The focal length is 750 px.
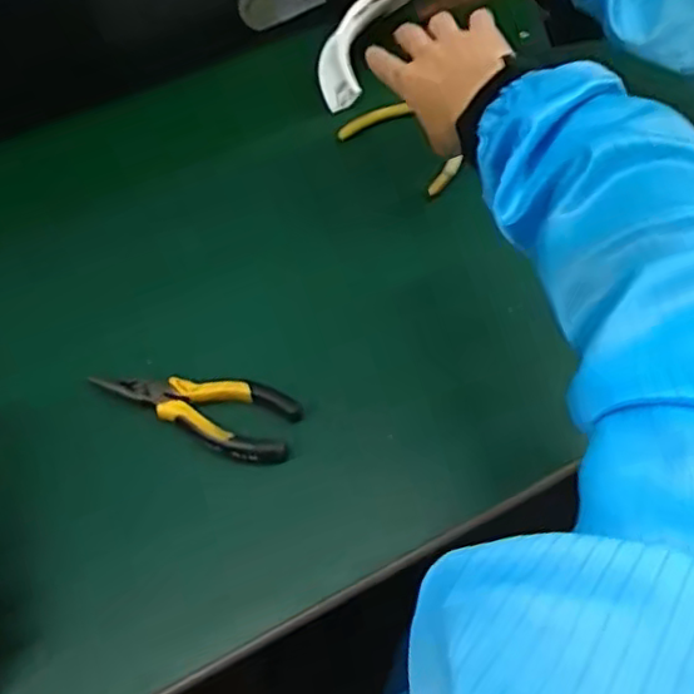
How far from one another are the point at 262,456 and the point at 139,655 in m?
0.14

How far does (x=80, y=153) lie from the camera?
2.302 ft

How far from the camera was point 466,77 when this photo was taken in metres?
0.51

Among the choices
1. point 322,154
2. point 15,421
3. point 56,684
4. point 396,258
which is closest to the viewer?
point 56,684

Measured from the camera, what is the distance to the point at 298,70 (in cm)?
71.7

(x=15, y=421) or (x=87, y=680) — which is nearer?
(x=87, y=680)

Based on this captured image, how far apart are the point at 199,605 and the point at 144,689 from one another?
0.05 m

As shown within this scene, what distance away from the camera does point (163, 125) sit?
71.6cm

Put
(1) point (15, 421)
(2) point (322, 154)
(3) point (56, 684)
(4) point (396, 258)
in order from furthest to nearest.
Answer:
(2) point (322, 154) → (4) point (396, 258) → (1) point (15, 421) → (3) point (56, 684)

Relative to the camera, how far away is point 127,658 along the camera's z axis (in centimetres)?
44.4

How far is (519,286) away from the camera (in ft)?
1.86

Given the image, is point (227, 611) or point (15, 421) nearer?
point (227, 611)

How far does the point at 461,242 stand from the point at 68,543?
362mm

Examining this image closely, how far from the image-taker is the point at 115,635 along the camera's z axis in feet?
1.48

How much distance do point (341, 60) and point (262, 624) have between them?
1.653 ft

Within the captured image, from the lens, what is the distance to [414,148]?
65.1 centimetres

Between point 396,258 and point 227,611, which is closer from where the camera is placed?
point 227,611

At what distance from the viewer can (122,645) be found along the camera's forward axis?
1.471 feet

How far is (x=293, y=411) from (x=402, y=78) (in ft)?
0.83

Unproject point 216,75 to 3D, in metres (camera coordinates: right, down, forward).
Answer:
(-0.133, -0.277, 0.755)

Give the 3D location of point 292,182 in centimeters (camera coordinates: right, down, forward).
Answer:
(-4.8, -14.5, 65.4)

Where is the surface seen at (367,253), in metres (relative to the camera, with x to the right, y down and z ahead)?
(0.017, -0.077, 0.610)

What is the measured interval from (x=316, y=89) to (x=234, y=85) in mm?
89
